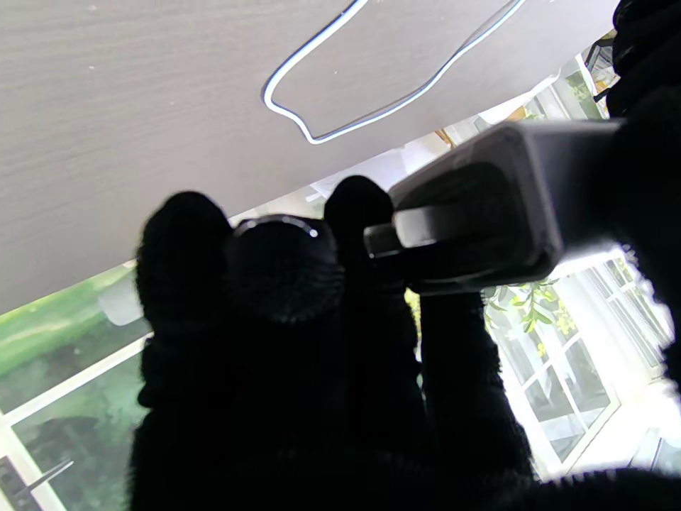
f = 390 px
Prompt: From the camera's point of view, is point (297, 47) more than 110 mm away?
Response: Yes

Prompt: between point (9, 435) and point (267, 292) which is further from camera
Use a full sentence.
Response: In this photo, of point (9, 435) and point (267, 292), the more distant one is point (9, 435).

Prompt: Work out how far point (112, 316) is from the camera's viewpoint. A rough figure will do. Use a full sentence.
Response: The range from the camera to point (112, 316) is 431 mm.

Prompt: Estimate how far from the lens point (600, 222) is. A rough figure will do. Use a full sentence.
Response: From the lens, point (600, 222) is about 74 mm away.

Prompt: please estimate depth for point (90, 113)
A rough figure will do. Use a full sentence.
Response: The range from the camera to point (90, 113) is 174 mm.

